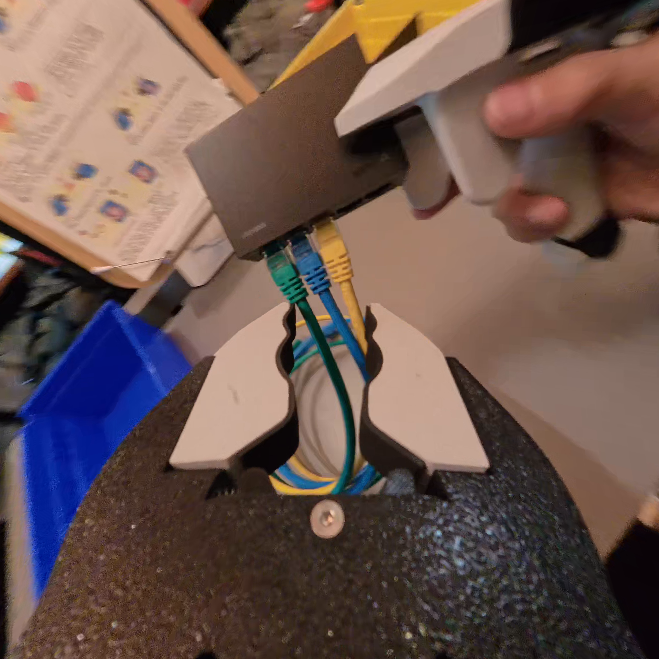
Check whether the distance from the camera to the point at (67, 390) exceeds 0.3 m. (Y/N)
Y
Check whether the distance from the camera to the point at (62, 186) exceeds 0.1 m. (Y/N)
Y
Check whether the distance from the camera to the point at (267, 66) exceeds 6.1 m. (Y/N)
N
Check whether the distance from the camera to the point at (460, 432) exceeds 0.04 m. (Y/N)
Y
